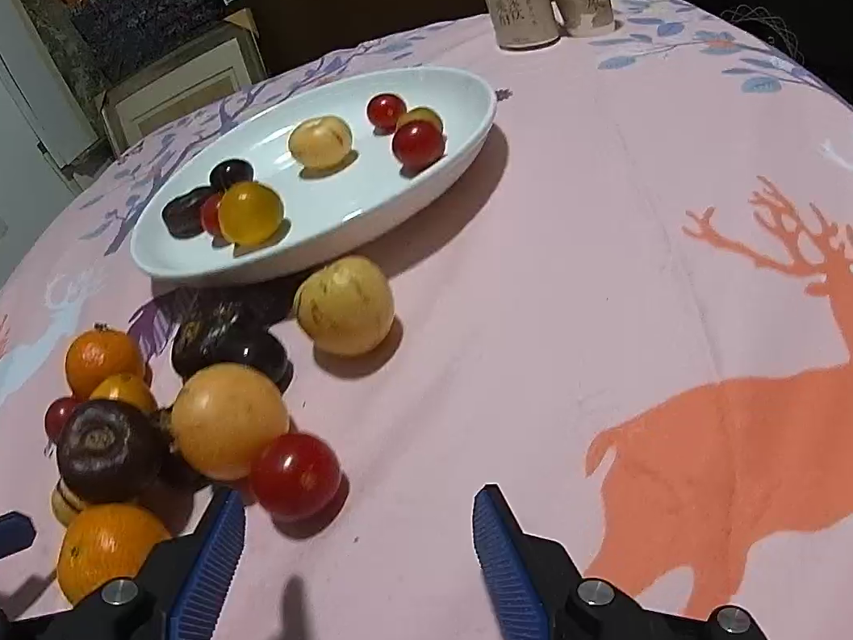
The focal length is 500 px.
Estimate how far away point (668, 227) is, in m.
0.183
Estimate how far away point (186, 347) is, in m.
0.225
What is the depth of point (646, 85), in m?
0.271
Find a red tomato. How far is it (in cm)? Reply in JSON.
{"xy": [295, 474], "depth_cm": 15.0}
